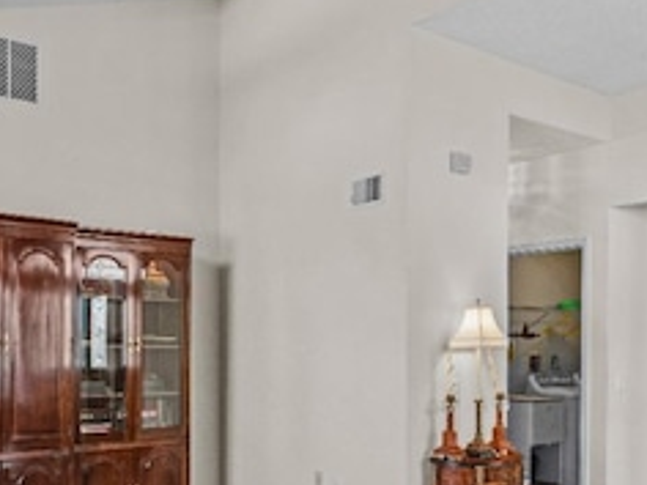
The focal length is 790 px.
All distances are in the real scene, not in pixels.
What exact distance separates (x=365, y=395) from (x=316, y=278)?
0.85 m

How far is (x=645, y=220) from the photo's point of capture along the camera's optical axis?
5.74 m

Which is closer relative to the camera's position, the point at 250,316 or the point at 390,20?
the point at 390,20

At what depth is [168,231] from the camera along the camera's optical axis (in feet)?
18.4

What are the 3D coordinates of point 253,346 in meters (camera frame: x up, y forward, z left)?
(-0.74, 5.42, 0.49)

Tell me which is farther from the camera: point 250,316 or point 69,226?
point 250,316

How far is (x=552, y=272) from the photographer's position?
27.0ft

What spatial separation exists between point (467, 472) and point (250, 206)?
2471mm

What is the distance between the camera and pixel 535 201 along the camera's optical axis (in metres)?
6.04

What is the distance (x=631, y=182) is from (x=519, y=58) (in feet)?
4.10

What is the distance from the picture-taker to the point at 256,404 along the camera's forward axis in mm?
5349

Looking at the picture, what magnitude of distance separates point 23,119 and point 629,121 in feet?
13.2

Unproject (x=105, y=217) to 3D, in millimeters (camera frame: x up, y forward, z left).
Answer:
(151, 5332, 1483)

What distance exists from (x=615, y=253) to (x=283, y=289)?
231cm

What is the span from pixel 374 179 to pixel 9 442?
251 cm

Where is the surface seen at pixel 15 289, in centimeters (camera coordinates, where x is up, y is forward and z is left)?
(-27, 432, 172)

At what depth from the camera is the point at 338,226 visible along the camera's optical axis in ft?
15.7

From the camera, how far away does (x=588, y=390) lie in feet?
18.1

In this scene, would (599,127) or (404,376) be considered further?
(599,127)

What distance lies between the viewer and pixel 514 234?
6.19 m

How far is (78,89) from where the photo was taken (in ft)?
17.4
